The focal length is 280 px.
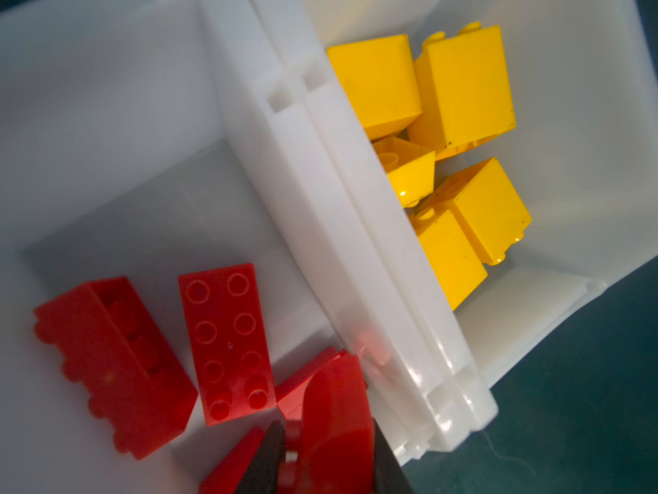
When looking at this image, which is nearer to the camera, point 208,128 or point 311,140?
point 311,140

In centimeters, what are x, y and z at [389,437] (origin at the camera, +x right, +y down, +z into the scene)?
(2.9, 8.5, 12.8)

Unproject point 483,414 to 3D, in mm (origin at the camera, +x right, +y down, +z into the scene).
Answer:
(49, 50, 86)

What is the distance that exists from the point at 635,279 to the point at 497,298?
13.6cm

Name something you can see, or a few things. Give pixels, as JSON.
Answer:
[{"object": "red brick", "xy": [334, 418]}]

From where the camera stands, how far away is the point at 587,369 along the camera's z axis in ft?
0.67

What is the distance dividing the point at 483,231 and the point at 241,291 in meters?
0.12

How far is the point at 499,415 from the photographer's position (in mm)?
185

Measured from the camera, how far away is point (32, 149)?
76 mm

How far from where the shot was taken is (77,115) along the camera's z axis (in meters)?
0.07

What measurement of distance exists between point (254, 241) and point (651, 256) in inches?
7.13

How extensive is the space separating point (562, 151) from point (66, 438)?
0.22 meters

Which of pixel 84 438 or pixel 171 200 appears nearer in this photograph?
pixel 84 438

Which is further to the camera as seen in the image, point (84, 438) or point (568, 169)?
point (568, 169)

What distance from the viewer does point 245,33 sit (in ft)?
0.23

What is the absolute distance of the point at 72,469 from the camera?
0.264ft

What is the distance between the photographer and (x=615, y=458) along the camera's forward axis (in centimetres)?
21.6

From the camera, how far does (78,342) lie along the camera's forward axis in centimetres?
9.6
